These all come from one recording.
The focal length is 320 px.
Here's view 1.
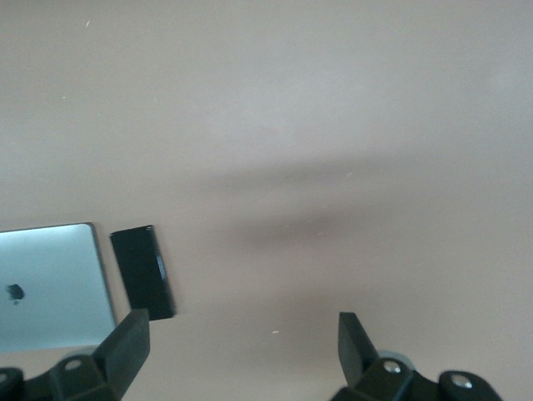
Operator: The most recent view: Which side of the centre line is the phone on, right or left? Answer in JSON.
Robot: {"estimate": "left"}
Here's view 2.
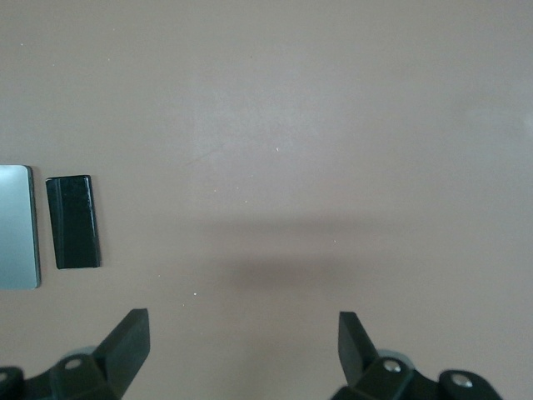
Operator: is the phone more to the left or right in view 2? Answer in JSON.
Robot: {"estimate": "left"}
